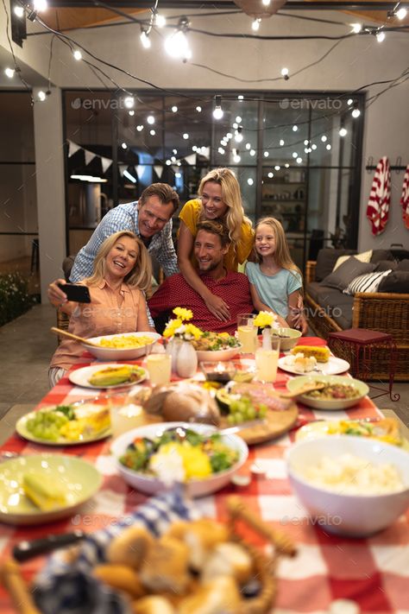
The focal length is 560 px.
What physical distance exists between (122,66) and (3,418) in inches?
227

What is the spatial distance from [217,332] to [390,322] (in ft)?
7.12

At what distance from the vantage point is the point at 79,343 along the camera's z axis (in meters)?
2.41

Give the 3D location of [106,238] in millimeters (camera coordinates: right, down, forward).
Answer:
(-500, -348, 2871)

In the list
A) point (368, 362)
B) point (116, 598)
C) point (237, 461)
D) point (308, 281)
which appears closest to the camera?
point (116, 598)

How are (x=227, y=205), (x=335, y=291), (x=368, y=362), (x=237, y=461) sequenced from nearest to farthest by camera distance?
1. (x=237, y=461)
2. (x=227, y=205)
3. (x=368, y=362)
4. (x=335, y=291)

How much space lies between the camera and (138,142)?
8.04 m

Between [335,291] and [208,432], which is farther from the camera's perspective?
[335,291]

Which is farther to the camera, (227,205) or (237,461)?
(227,205)

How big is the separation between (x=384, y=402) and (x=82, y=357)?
2590 mm

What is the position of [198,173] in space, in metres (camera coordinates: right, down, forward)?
(-0.09, -1.93, 8.12)

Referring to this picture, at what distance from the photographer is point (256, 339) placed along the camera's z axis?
79.4 inches

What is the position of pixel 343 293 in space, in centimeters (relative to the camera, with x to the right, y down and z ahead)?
(152, -15, 614)

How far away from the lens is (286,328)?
245 centimetres

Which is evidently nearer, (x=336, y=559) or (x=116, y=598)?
(x=116, y=598)

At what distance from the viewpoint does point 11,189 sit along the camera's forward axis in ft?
29.0

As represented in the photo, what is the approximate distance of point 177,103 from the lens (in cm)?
795

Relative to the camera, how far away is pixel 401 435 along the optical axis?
133 cm

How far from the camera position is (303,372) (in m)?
1.92

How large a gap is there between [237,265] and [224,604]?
2582mm

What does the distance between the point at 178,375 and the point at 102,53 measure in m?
6.97

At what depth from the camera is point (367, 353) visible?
447 cm

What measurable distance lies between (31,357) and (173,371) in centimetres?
358
